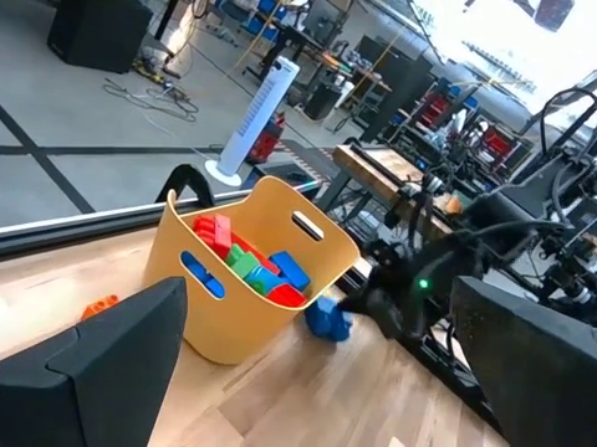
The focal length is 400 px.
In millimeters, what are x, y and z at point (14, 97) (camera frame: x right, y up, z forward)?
(-1601, 711, 2204)

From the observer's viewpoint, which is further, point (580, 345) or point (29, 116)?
point (29, 116)

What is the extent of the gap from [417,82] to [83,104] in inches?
145.61

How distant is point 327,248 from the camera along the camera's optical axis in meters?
0.610

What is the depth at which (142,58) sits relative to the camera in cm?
367.4

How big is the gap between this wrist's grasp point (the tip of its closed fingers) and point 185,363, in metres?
0.342

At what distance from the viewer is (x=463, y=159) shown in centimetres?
177.6

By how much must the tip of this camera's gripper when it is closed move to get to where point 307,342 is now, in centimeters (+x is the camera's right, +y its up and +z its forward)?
(0.5, -14.2, 43.8)

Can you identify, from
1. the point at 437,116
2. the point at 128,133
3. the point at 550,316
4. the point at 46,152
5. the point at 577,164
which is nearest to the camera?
the point at 550,316

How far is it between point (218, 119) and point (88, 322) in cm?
403.3

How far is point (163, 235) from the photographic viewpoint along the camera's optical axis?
398 millimetres

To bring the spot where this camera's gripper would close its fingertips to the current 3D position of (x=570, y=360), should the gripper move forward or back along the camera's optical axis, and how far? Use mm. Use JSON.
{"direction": "back", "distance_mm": 41}

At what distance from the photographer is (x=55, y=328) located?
35.2 centimetres

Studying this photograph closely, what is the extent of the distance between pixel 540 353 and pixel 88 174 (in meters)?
2.298

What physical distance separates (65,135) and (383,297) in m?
2.291

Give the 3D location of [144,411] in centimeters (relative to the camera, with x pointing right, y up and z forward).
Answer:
(-3.1, -3.9, 8.1)

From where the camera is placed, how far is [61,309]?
1.211 feet

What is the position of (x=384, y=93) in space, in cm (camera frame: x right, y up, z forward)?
(106.5, 160.9, 503.4)

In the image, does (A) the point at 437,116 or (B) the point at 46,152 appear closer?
(B) the point at 46,152

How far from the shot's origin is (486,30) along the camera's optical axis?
4.560 meters

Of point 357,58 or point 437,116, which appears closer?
point 437,116

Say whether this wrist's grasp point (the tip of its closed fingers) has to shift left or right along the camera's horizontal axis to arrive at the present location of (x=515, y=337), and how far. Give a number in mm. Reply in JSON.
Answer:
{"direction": "right", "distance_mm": 37}

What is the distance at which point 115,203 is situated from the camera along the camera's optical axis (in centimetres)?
199.2

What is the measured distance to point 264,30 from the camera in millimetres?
5200

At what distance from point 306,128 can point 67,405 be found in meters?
5.139

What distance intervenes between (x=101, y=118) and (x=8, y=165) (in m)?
0.944

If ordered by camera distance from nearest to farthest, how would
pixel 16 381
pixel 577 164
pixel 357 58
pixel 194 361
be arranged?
pixel 16 381 < pixel 194 361 < pixel 577 164 < pixel 357 58
